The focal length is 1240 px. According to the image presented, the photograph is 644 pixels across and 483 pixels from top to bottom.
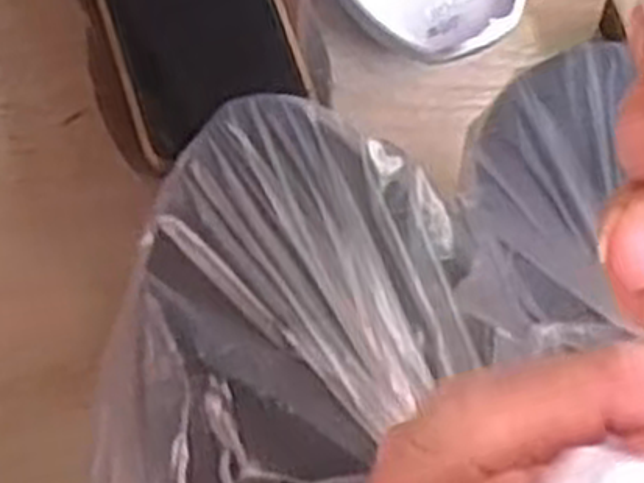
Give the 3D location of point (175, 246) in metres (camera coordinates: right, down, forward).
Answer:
(-0.039, 0.001, 0.342)

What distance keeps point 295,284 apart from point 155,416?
1.96 inches

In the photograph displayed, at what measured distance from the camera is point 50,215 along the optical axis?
60.3 centimetres

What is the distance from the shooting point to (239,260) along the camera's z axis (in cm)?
33.0

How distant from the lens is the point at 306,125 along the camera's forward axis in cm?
35.0

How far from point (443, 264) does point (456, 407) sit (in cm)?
11.4

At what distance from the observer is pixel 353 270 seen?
31.6 cm

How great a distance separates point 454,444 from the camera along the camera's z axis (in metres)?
0.215

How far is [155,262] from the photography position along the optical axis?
344 mm

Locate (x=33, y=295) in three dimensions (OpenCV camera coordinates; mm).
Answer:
(-133, 24, 595)

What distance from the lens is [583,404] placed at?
0.689 feet

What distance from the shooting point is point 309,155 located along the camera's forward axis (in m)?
0.343

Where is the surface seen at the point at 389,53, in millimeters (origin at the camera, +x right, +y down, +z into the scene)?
(33, -93, 607)

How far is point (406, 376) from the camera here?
0.294 meters

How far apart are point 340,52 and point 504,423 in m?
0.415
